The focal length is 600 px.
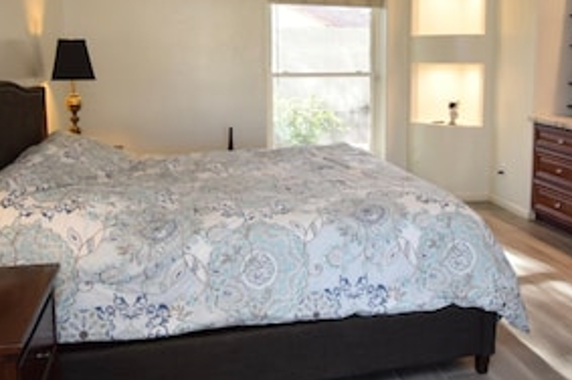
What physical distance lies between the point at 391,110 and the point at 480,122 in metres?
0.87

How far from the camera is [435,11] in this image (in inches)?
228

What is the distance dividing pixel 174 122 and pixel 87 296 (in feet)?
10.7

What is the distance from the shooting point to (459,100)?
5880 mm

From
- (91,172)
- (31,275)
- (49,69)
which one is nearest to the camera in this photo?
(31,275)

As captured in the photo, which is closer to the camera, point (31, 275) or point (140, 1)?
point (31, 275)

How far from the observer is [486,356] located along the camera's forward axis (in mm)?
2723

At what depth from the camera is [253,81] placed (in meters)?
5.47

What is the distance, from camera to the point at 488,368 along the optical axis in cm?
277

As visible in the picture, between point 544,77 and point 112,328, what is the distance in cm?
400

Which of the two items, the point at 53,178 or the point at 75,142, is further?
the point at 75,142

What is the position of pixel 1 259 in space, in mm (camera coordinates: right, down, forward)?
(-1018, 236, 2305)

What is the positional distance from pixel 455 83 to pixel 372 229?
3839 millimetres

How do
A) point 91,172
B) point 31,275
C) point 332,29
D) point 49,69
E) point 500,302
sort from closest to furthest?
point 31,275
point 500,302
point 91,172
point 49,69
point 332,29

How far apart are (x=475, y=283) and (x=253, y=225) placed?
981 mm

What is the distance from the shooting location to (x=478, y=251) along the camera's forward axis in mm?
2564

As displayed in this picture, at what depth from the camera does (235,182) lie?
3.17m

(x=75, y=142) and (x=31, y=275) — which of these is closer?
(x=31, y=275)

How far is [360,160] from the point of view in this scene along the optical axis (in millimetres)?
3625

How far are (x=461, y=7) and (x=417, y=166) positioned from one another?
1705 mm

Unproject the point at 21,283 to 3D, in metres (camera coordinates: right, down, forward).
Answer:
(-0.83, 0.28, 2.02)

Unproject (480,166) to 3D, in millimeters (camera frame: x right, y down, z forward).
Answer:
(1873, -234, 5565)

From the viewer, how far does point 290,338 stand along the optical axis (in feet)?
8.23
